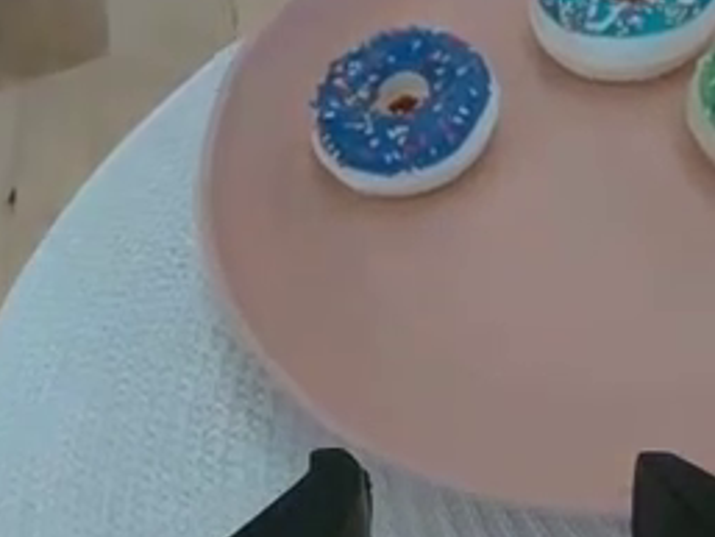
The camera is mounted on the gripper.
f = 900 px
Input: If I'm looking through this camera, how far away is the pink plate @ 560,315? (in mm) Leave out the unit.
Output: 208
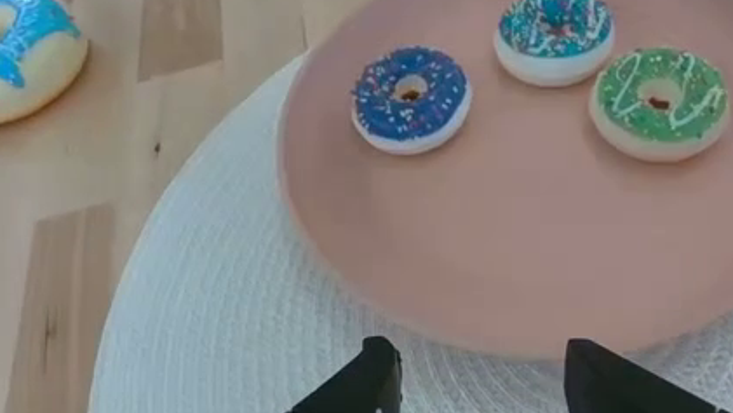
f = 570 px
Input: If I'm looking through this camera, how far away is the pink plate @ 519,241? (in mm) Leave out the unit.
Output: 204
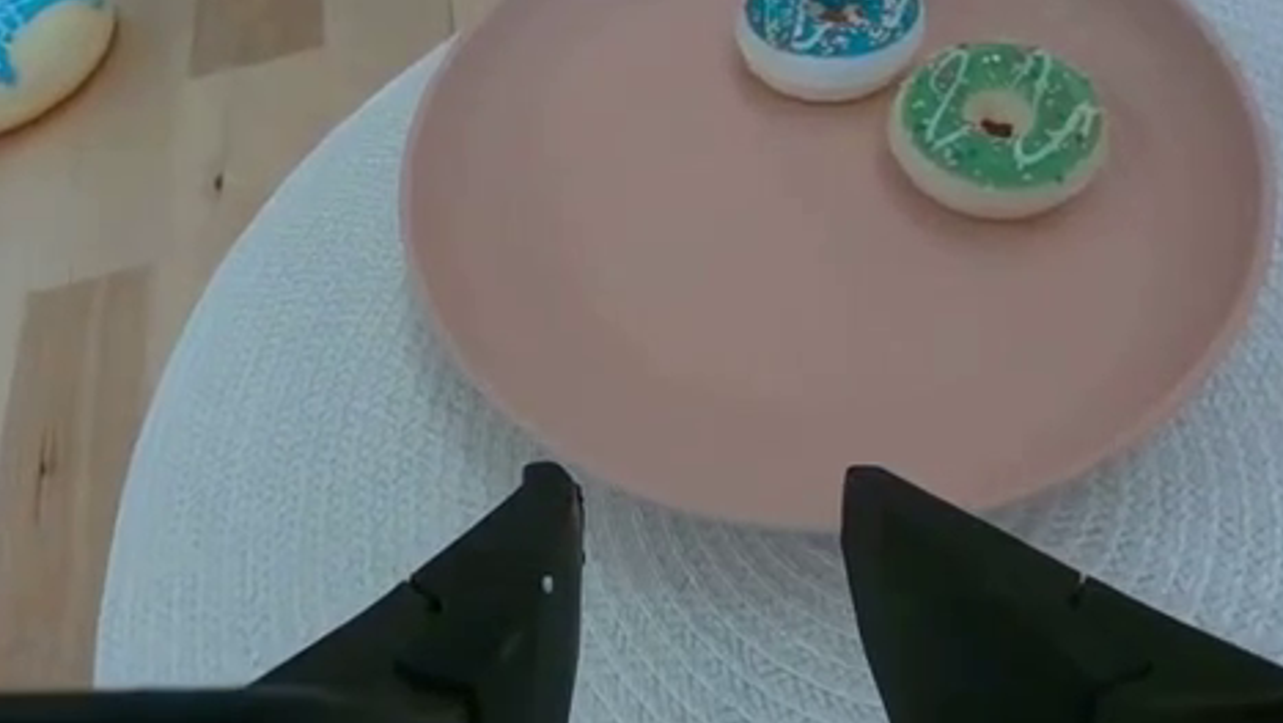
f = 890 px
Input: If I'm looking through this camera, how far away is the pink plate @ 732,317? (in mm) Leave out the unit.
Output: 210
